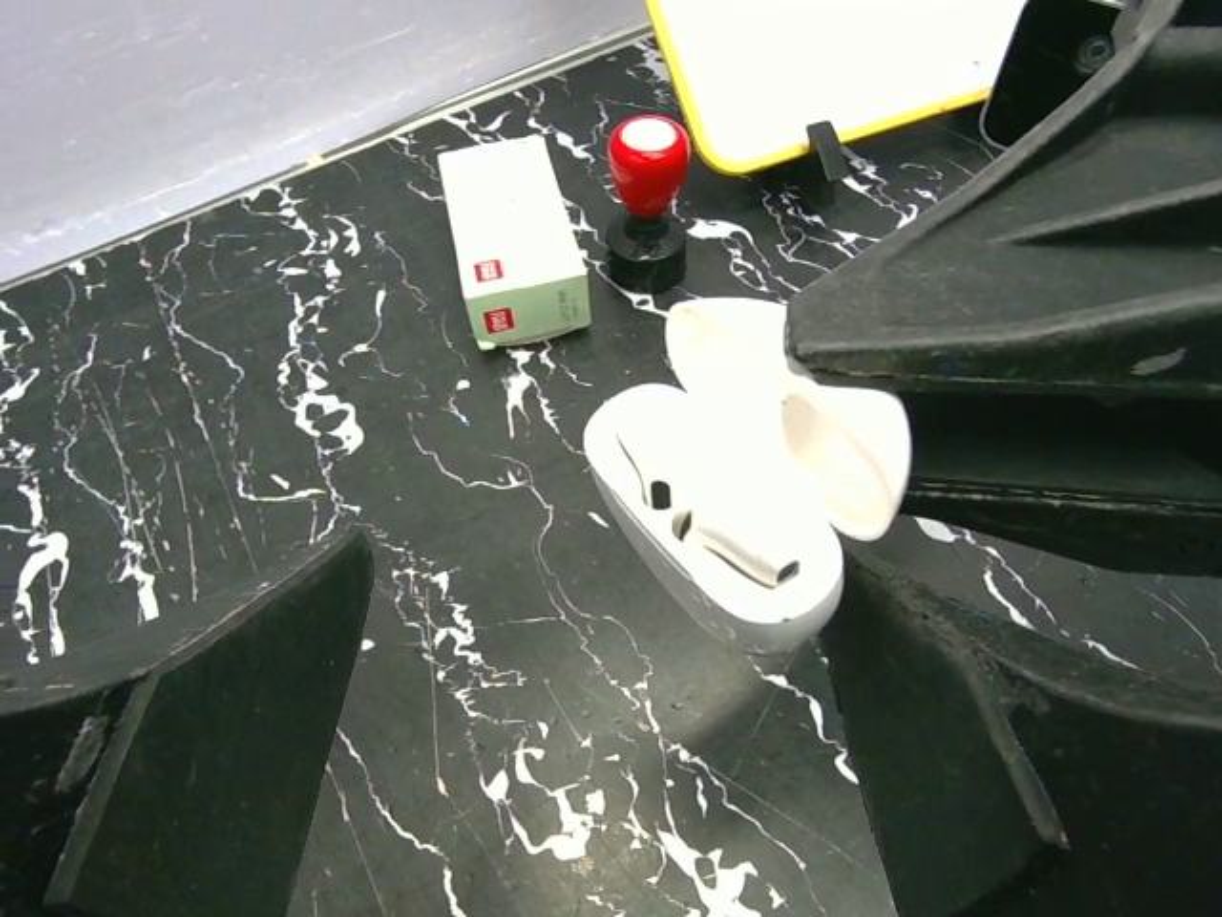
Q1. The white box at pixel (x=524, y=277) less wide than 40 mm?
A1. no

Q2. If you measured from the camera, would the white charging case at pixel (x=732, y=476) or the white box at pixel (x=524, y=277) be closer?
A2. the white charging case

